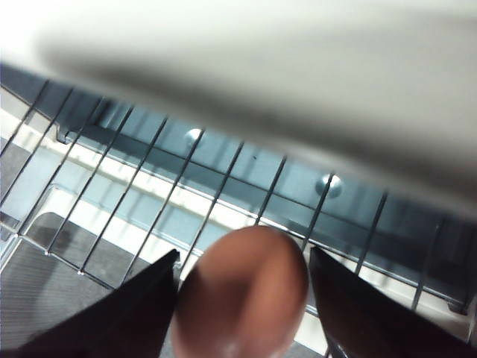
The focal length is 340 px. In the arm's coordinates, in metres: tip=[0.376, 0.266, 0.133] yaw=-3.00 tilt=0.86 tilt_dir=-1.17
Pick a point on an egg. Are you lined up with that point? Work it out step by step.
Egg: pixel (242, 301)
Where the gripper would land, going straight down: (247, 258)
Gap right in the picture ≈ 0.003 m
Gap up in the picture ≈ -0.017 m
Picture right, in the arm's axes = (cos(yaw), sin(yaw)) = (cos(-3.00), sin(-3.00)) = (-0.990, -0.141)
Picture up, in the arm's axes = (-sin(yaw), cos(yaw)) = (0.141, -0.990)
Move = gap right · picture right + gap up · picture up = 0.003 · (-0.990, -0.141) + (-0.017) · (0.141, -0.990) = (-0.005, 0.016) m
New position = tip + move = (0.376, 0.266) + (-0.005, 0.016) = (0.371, 0.282) m
Length of the move = √((-0.005)² + 0.016²) = 0.017 m
Lined up (within 0.02 m)? 0.017 < 0.02, so yes
